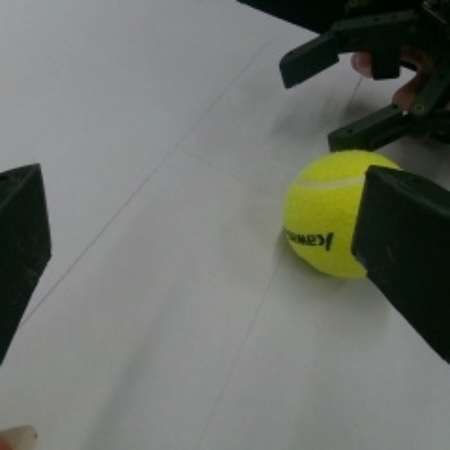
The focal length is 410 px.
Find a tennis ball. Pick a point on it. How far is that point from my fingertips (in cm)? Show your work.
Where the fingertips would meet: at (194, 207), depth ~ 10.8 cm
Tennis ball: at (323, 194), depth ~ 19.3 cm
Forward = object depth - fingertip depth = 19.3 - 10.8 = 8.5 cm
Right of the fingertips ~ 6.5 cm
Down from the fingertips ~ -1.0 cm
Total distance = sqrt(forward**2 + right**2 + down**2) = sqrt(8.5**2 + 6.5**2 + (-1.0)**2) = 10.7 cm
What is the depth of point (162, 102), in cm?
30.1
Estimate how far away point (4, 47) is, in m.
0.31
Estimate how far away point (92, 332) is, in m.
0.19
